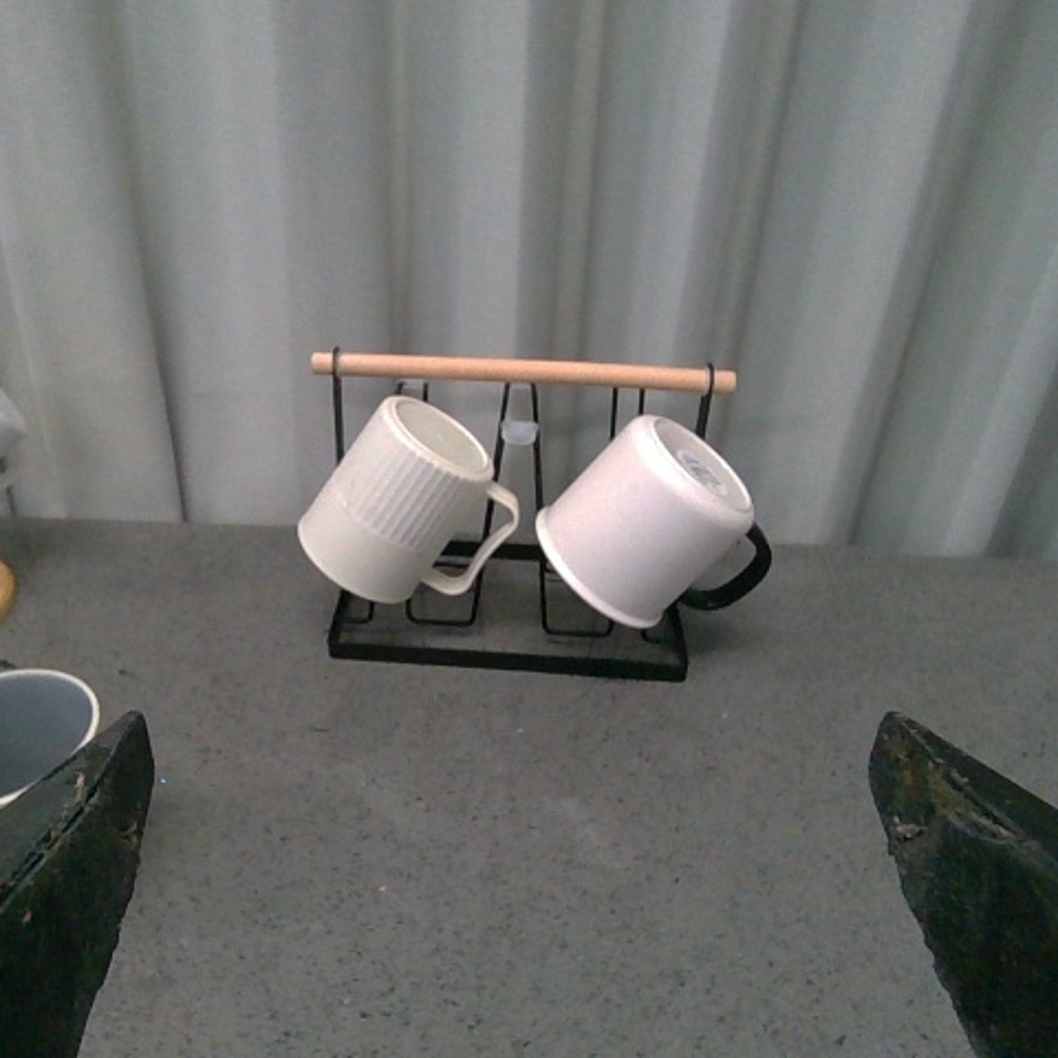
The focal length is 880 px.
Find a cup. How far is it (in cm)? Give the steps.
Position in the image: (408, 483)
Endpoints: (355, 594), (470, 435)
Span in the image = √((470 − 355)² + (594 − 435)²) = 196 px
Real span ≈ 11.4 cm
Depth = focal length × real span / span in the image = 880 × 11.4 / 196 = 51.2 cm
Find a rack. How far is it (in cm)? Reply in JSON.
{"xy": [521, 618], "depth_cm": 59.3}
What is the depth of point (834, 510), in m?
0.681
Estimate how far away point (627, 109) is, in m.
0.569
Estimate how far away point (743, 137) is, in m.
0.564
